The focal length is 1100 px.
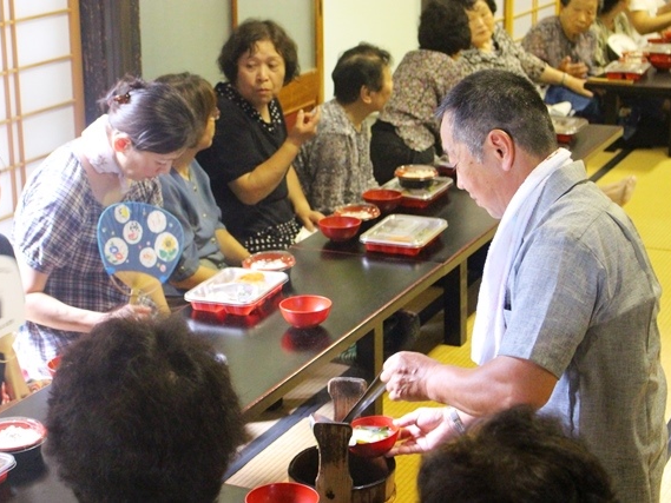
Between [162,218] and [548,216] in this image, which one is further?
[162,218]

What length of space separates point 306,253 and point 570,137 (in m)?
2.00

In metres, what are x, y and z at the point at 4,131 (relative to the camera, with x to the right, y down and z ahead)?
(-1.28, -0.46, 4.22)

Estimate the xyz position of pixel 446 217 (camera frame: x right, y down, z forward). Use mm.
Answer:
(411, -127, 4063)

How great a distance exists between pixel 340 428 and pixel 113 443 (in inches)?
29.6

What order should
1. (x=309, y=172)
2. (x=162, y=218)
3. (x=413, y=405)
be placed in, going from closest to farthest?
(x=162, y=218)
(x=413, y=405)
(x=309, y=172)

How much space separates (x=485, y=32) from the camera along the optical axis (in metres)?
5.68

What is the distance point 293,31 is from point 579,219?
14.6 ft

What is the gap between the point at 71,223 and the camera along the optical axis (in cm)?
309

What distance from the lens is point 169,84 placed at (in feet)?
11.0

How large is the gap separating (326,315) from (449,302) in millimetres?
1474

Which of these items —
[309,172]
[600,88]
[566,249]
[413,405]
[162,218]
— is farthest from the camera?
[600,88]

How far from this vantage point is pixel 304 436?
3701 mm

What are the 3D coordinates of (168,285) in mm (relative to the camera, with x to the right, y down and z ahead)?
(-560, 114, 3663)

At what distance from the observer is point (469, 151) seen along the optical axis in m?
2.18

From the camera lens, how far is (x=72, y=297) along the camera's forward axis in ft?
10.5

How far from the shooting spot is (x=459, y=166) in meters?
2.23

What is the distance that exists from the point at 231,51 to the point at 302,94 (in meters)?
2.26

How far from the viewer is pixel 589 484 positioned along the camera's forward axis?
1.10 m

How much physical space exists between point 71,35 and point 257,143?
3.12 feet

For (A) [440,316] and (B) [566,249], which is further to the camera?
(A) [440,316]

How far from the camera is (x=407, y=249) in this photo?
3598 mm

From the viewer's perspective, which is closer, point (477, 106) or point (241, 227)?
point (477, 106)
